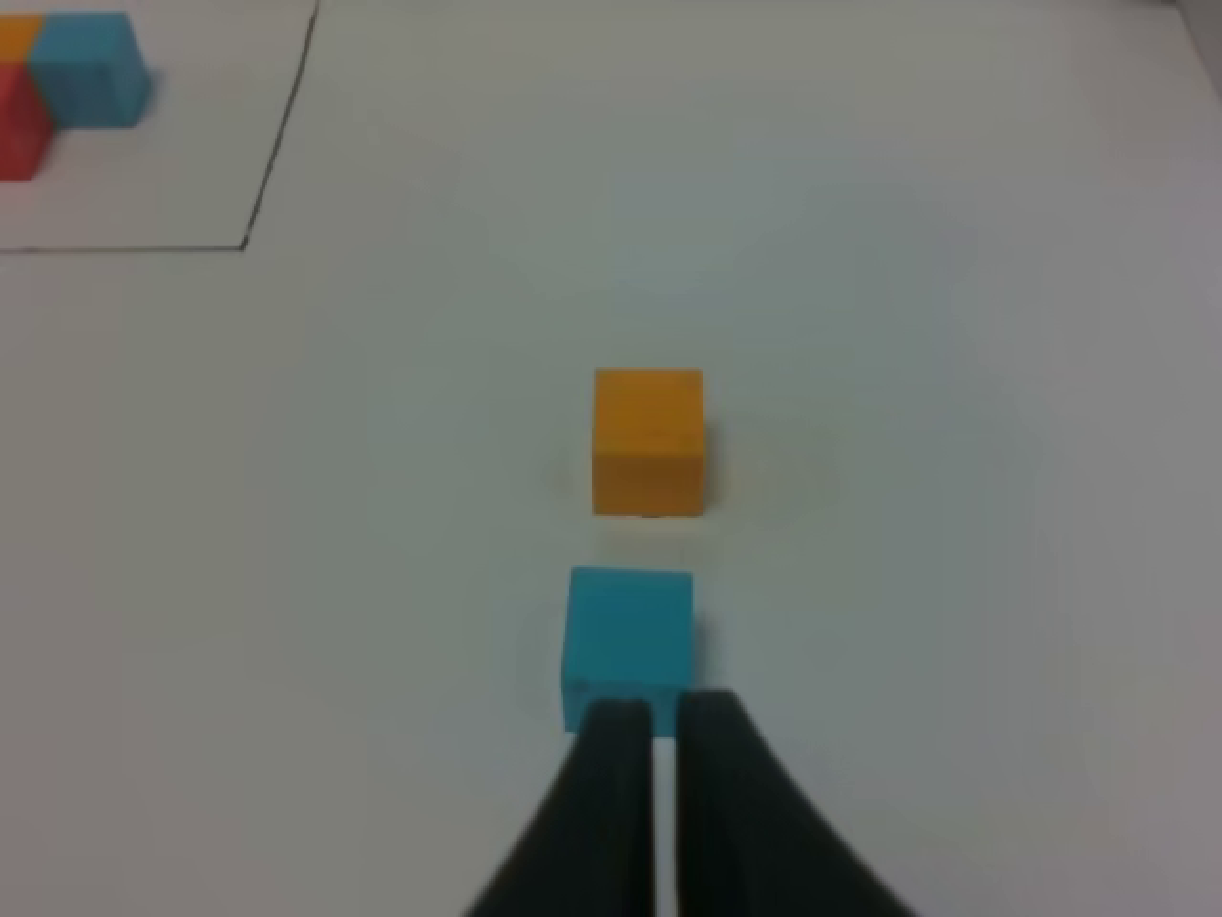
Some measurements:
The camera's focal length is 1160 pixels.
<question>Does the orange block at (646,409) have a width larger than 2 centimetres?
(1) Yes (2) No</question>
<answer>1</answer>
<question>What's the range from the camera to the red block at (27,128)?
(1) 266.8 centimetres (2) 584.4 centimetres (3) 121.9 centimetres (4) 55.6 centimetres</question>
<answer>4</answer>
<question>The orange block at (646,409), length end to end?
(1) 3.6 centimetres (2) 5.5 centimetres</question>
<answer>2</answer>
